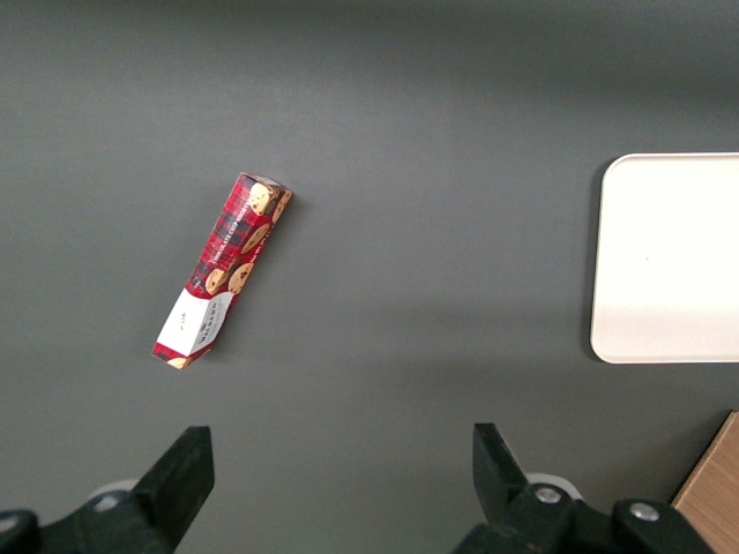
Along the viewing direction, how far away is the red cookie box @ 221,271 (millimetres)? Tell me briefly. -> Along the camera's viewing axis, the red cookie box @ 221,271 is 465 millimetres out.
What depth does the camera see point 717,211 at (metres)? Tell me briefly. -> The depth of point 717,211 is 0.535 metres.
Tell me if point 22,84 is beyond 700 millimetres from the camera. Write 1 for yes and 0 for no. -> 0
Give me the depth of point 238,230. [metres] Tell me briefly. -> From where the picture was taken, point 238,230 is about 0.453 metres away.
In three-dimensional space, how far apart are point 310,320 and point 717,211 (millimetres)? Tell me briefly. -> Between point 310,320 and point 717,211, the distance is 509 millimetres.
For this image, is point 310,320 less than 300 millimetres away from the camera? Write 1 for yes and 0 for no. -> 0
